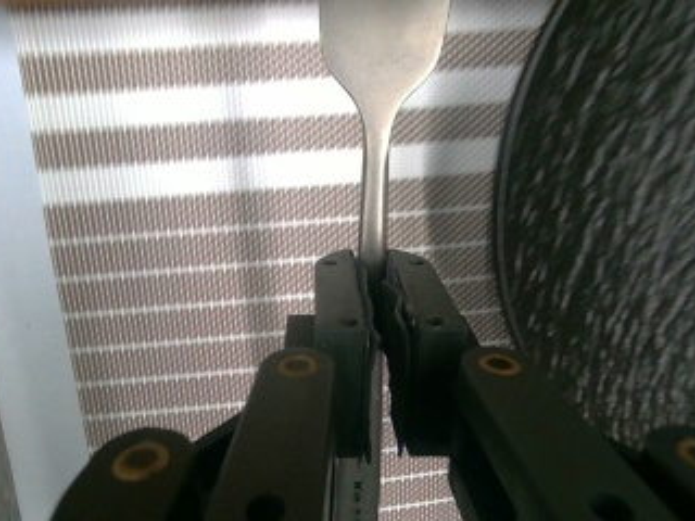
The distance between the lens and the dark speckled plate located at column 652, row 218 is 16.4 cm.
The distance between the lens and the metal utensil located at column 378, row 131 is 10.5 cm.
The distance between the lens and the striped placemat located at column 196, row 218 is 15.6 cm.
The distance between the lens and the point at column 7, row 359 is 15.8 cm.
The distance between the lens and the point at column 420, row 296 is 8.7 cm.
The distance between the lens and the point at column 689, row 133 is 15.8 cm.
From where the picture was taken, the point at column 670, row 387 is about 17.9 cm away.
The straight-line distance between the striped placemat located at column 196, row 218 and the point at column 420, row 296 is 9.6 cm.
